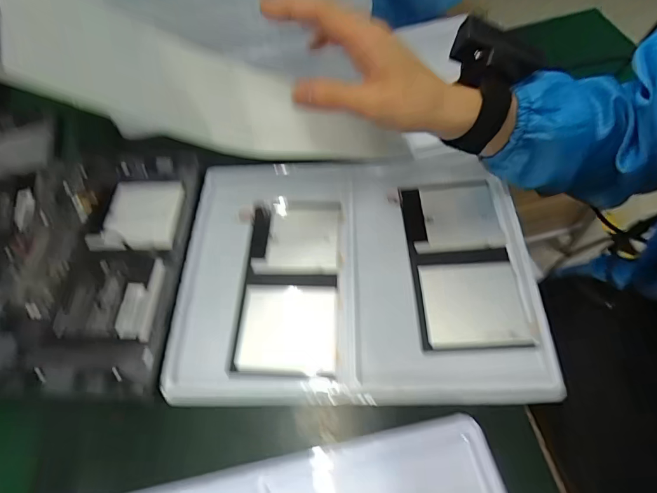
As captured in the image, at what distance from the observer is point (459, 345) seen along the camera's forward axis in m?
0.333

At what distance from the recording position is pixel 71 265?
37.8 centimetres

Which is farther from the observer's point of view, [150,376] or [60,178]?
[60,178]

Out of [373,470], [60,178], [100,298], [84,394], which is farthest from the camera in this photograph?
[60,178]

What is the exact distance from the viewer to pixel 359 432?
31.3 cm

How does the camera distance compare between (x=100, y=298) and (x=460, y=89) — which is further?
(x=100, y=298)

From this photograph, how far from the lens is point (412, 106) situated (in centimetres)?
30.6

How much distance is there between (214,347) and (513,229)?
299 mm

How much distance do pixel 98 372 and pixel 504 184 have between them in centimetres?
40.4

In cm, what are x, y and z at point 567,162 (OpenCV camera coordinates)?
(21.1, -7.4, 35.1)

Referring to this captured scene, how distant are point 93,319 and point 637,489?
450mm

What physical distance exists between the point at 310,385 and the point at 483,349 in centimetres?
14.7

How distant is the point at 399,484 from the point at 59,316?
1.033 ft

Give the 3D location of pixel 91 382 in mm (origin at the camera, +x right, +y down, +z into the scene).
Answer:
(-191, 109, 320)

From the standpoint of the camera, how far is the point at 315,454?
0.925ft

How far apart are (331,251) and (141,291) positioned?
17.9 cm

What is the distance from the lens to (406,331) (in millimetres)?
344

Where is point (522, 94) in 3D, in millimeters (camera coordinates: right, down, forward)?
(159, -124, 324)

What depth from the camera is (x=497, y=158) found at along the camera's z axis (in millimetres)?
360

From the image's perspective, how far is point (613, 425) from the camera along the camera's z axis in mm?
315

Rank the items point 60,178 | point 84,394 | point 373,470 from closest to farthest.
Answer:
point 373,470, point 84,394, point 60,178

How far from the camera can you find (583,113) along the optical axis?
330 millimetres

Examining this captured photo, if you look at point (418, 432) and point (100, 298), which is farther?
point (100, 298)
